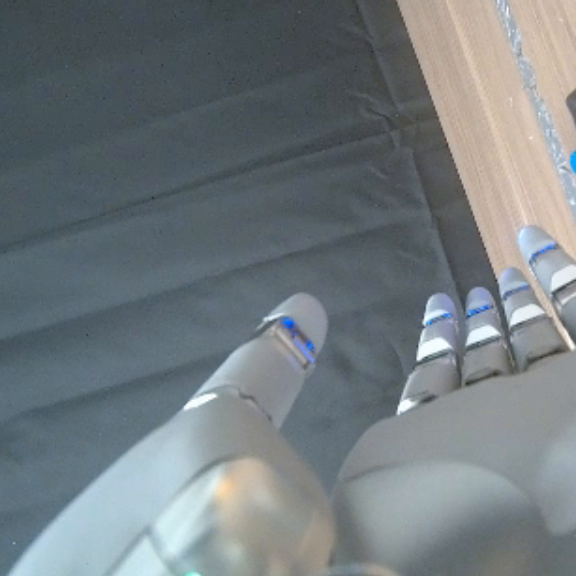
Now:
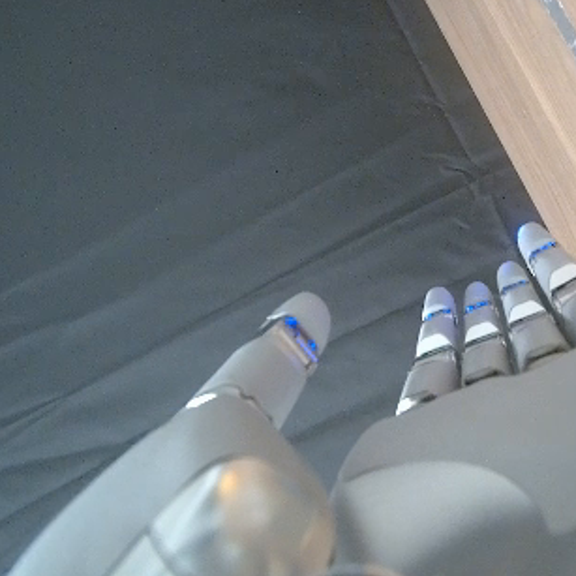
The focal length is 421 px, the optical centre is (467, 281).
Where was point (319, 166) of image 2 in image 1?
[223, 79]
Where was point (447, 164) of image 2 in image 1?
[369, 105]
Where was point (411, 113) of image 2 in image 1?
[337, 42]
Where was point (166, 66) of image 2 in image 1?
out of view
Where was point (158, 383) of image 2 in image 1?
out of view
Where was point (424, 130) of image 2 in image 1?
[349, 63]
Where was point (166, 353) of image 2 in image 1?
[7, 262]
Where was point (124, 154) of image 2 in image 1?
out of view
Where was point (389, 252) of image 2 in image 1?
[293, 189]
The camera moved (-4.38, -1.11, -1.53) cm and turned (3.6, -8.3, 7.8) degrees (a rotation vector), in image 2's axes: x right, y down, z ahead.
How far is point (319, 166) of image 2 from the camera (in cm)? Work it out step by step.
In image 1: (223, 79)
Lens distortion: small, but non-square pixels can throw off triangulation
Depth by eye ≈ 59.8 cm
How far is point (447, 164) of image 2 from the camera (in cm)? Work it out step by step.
In image 1: (369, 105)
Lens distortion: small, but non-square pixels can throw off triangulation
Depth by eye ≈ 58.8 cm
